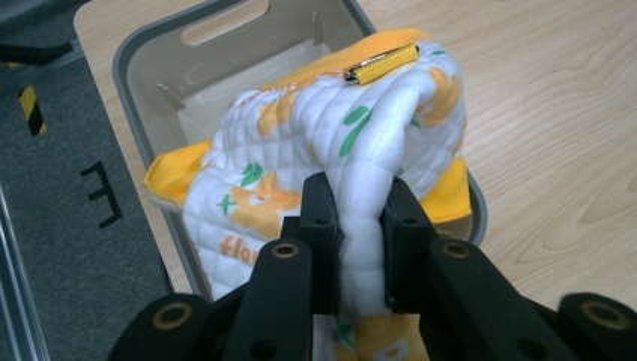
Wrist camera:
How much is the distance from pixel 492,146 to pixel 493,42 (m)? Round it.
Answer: 0.12 m.
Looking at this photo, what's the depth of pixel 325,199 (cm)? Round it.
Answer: 9 cm.
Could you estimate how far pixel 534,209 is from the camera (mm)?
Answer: 291 mm.
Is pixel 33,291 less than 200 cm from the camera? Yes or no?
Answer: Yes.
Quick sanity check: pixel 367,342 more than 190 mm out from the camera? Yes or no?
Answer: No.
